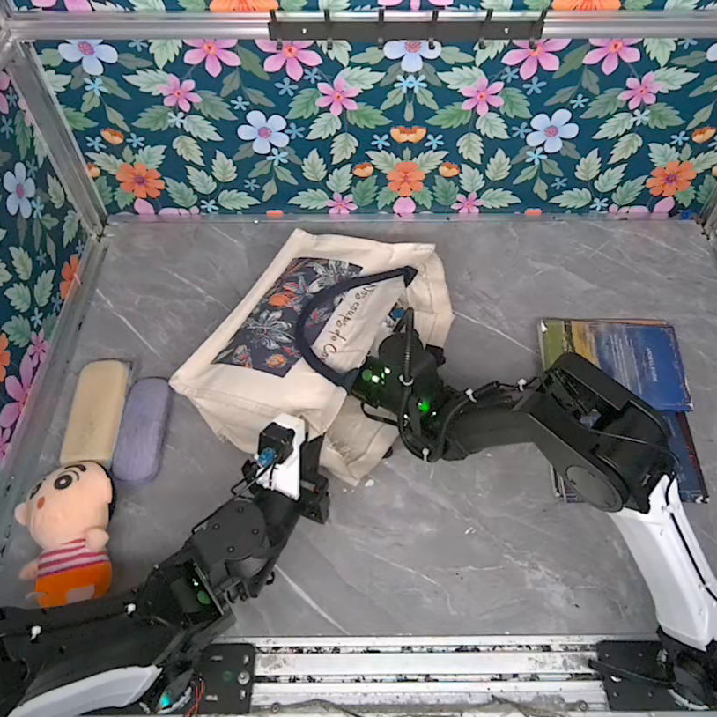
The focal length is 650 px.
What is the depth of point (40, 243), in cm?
108.7
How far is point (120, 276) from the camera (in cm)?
115.0
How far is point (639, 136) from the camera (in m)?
1.131
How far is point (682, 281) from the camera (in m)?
1.140
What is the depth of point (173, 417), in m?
0.972
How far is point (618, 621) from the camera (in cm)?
79.7
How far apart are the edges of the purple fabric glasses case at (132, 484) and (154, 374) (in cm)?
16.1
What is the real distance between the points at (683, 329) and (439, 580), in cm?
57.9
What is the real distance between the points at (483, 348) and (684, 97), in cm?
53.6
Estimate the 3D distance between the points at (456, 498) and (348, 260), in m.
0.378
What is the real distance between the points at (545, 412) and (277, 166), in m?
0.743
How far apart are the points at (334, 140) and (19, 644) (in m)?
0.858
